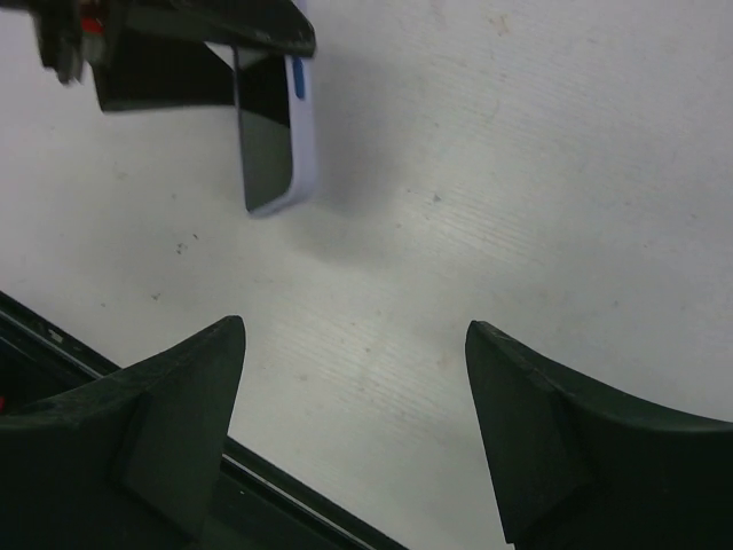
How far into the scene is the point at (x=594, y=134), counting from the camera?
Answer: Approx. 11.3 inches.
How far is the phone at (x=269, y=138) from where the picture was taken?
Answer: Approx. 8.6 inches.
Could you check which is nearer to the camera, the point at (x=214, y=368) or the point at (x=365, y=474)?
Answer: The point at (x=214, y=368).
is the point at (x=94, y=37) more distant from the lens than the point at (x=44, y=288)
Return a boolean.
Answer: False
